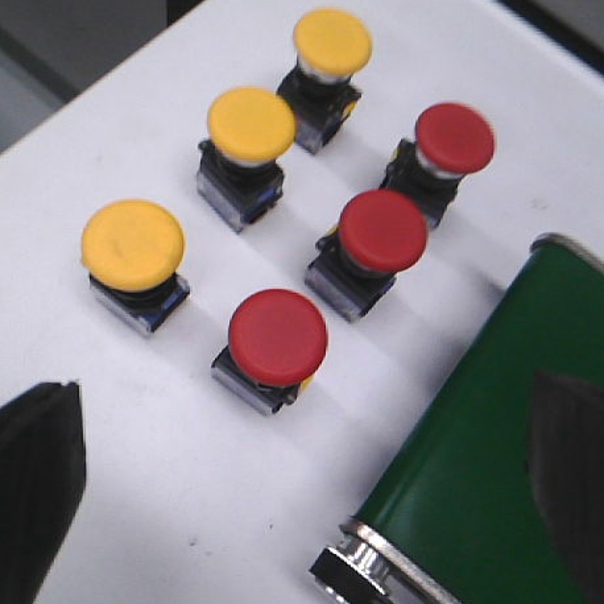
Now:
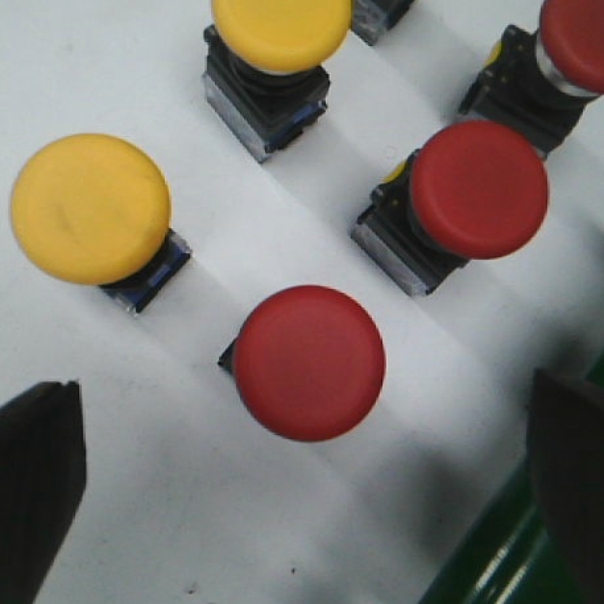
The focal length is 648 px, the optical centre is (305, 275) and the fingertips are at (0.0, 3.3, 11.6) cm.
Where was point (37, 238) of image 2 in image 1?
[100, 259]
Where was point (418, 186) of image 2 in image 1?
[344, 228]
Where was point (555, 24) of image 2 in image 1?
[423, 131]
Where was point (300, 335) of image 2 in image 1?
[271, 317]
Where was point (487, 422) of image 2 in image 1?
[409, 412]
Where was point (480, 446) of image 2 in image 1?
[405, 428]
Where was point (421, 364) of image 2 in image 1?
[361, 371]
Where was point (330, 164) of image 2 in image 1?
[288, 234]
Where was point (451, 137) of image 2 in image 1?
[364, 198]
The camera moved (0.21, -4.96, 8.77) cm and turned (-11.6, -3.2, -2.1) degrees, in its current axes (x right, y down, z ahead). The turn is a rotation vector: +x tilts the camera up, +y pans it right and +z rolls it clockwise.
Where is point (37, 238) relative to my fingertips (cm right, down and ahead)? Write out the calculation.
Match in image 1: (100, 259)
Lens distortion: small
With the camera's turn undone = (100, 259) rotated by (11.6, 3.2, 2.1) degrees = (137, 120)
Parallax in y = 120 - 238 = -118 px
Pixels from centre = 120 - 275 = -155 px
Depth = (focal length * move down - pixels from centre * move ahead) / parallax = (648 * (-4.96) - (-155) * 8.77) / (-118) = (-3214.08 - (-1359.35)) / (-118) = -1854.73 / (-118) = 15.7 cm
Right of the camera = (x - centre x) * depth / focal length = (37 - 305) * 15.7 / 648 = -6.5 cm
Down from the camera = (y - centre y) * depth / focal length = (238 - 275) * 15.7 / 648 = -0.9 cm
From the fingertips = (right, down, depth) - fingertips = (-6.5, -0.9, 15.7) - (0.0, 3.3, 11.6) = (-6.5, -4.2, 4.1) cm
Between the fingers? no
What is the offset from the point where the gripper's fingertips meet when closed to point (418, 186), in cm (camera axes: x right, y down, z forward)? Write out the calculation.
Match in image 1: (344, 228)
Lens distortion: small
With the camera's turn undone = (344, 228) rotated by (11.6, 3.2, 2.1) degrees = (387, 94)
Parallax in y = 94 - 186 = -92 px
Pixels from centre = 94 - 275 = -181 px
Depth = (focal length * move down - pixels from centre * move ahead) / parallax = (648 * (-4.96) - (-181) * 8.77) / (-92) = (-3214.08 - (-1587.37)) / (-92) = -1626.71 / (-92) = 17.7 cm
Right of the camera = (x - centre x) * depth / focal length = (418 - 305) * 17.7 / 648 = 3.1 cm
Down from the camera = (y - centre y) * depth / focal length = (186 - 275) * 17.7 / 648 = -2.4 cm
From the fingertips = (right, down, depth) - fingertips = (3.1, -2.4, 17.7) - (0.0, 3.3, 11.6) = (3.1, -5.7, 6.1) cm
Between the fingers? no
